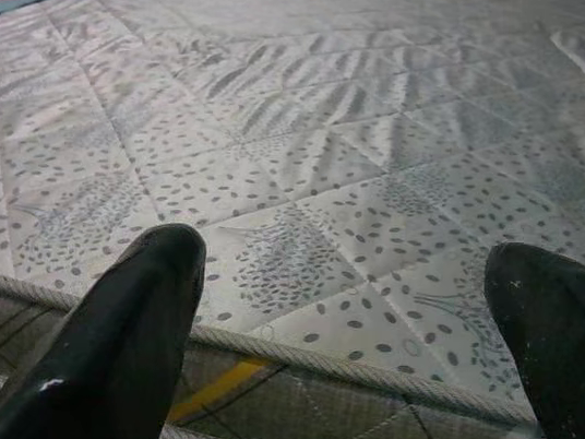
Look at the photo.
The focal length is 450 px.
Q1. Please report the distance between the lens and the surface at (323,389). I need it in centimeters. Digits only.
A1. 24.2

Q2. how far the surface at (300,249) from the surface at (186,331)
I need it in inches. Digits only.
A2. 8.8

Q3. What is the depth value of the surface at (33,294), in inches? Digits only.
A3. 11.1

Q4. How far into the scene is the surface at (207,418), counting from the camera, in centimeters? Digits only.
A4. 26.4

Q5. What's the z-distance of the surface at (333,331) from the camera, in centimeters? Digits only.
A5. 26.2

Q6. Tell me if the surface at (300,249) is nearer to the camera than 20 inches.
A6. Yes

